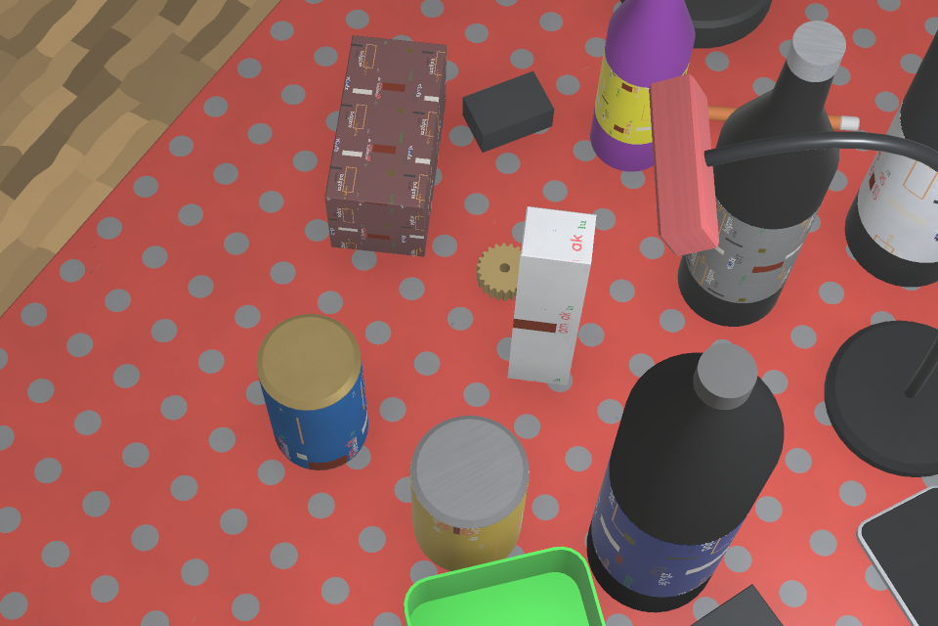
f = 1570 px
**farther from camera: the bottle located at x=682, y=476 or the gear located at x=495, y=269?**
The gear.

**Compute the norm of the vector from the bottle located at x=682, y=476 to the can located at x=314, y=390. Report lengths in m.**
Approx. 0.260 m.

**the depth at pixel x=763, y=330, in m?**
Approx. 1.138 m.

**Relative to pixel x=750, y=412, how far back does pixel x=767, y=215 sit, in m?**
Approx. 0.176 m.

**What is the depth value of the can located at x=314, y=390, in m?**
Approx. 0.981 m.

**How far away does pixel x=719, y=42 sit from the point where this was shot, in m?**
Approx. 1.231 m.

